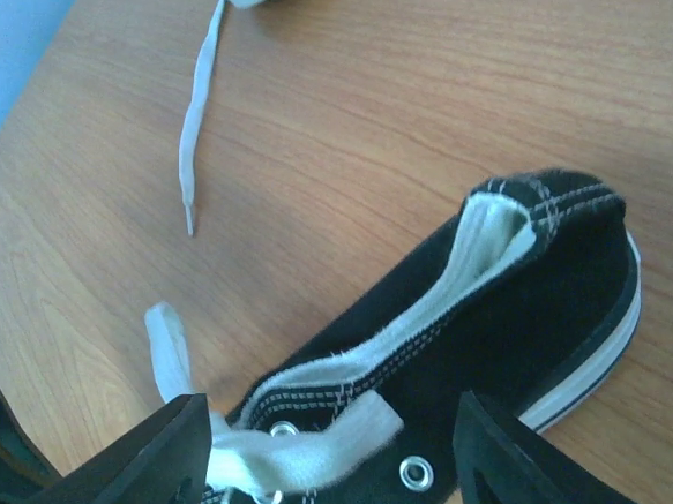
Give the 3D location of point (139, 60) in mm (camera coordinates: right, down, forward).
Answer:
(-160, -155, 362)

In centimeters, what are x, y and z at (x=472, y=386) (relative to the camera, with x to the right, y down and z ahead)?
(3.6, 3.6, 11.9)

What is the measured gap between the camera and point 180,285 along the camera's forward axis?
24.9 cm

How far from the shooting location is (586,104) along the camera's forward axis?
0.532ft

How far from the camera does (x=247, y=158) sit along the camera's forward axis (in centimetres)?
25.2

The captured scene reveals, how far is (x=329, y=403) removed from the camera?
12.7 centimetres

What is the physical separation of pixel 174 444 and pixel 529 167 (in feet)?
0.485

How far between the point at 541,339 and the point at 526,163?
0.254 ft

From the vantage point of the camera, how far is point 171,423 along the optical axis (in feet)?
0.247

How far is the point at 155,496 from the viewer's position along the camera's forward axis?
6.8 centimetres

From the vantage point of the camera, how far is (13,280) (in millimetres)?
362

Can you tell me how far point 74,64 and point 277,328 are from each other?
394 millimetres

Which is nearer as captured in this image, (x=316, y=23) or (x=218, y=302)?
(x=218, y=302)

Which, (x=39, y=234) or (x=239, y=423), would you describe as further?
(x=39, y=234)

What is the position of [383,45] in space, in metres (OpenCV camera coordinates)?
(0.023, -0.101, 0.223)

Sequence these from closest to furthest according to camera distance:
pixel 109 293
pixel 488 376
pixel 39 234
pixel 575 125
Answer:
pixel 488 376, pixel 575 125, pixel 109 293, pixel 39 234

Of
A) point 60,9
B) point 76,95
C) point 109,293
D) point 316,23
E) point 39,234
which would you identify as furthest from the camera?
point 60,9

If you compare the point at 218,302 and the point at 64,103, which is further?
the point at 64,103

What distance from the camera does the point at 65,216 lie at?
1.140 ft

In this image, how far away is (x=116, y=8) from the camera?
1.383 feet

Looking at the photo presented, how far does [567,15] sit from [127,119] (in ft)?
0.980

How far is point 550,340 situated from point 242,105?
21.9 centimetres

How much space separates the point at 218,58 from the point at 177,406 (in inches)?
10.74
